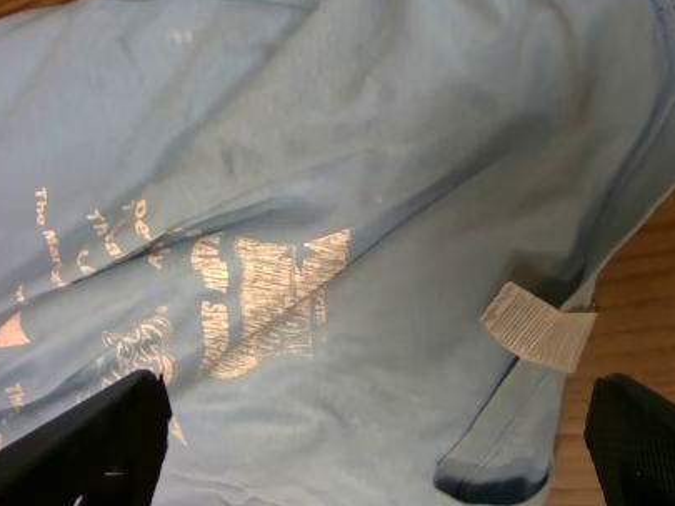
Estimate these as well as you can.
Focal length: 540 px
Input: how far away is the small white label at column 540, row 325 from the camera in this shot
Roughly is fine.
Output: ~22 centimeters
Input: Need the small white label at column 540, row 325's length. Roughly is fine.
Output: ~4 centimeters
